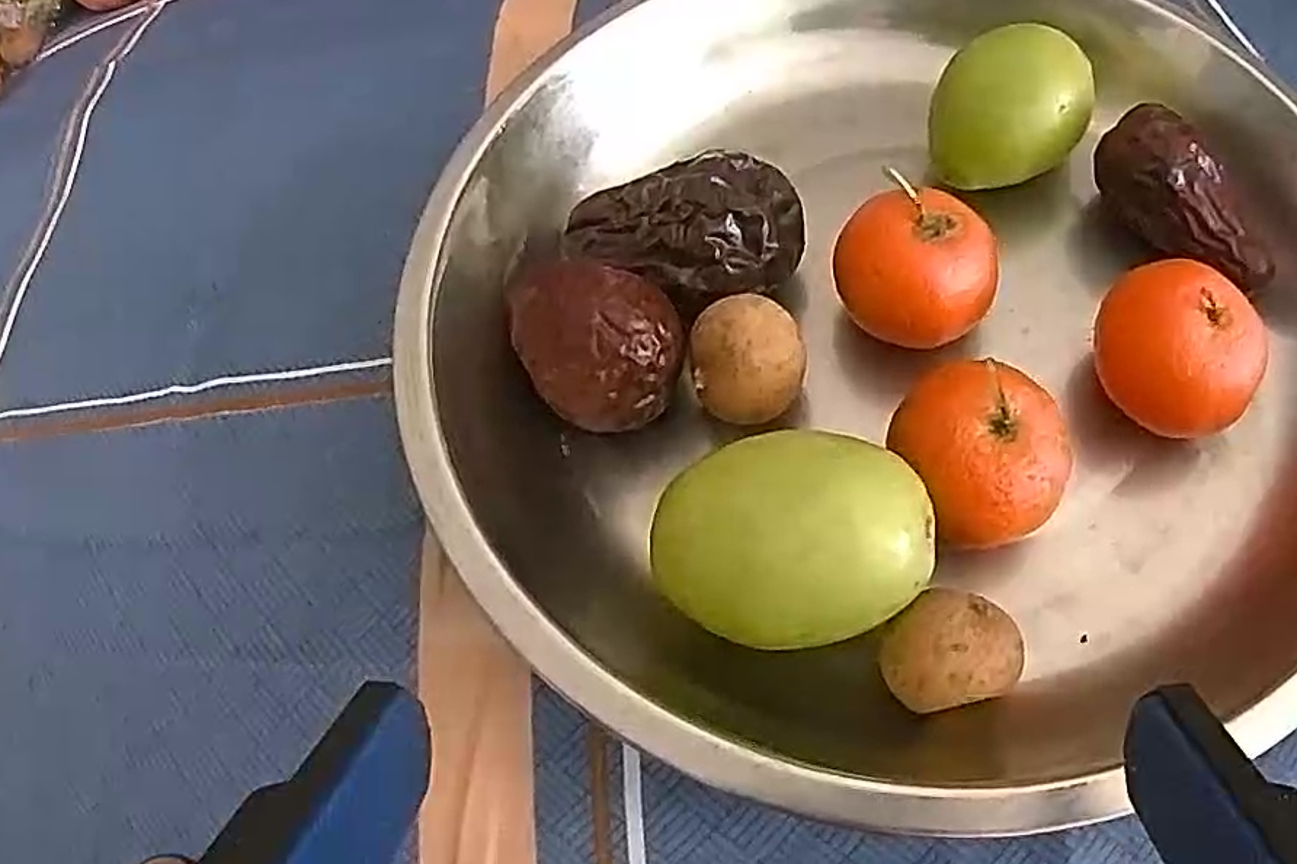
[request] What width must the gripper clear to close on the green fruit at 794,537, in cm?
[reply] About 4.8 centimeters across.
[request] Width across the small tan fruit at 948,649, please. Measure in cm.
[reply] Somewhere near 2.5 centimeters.
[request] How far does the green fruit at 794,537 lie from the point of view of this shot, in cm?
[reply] About 14.3 centimeters.
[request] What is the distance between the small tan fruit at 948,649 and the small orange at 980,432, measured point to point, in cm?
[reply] I'd say 3.9 centimeters.
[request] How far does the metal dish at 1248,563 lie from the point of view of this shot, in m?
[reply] Around 0.166 meters.
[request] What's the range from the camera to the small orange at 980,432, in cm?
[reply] 15.6 centimeters.
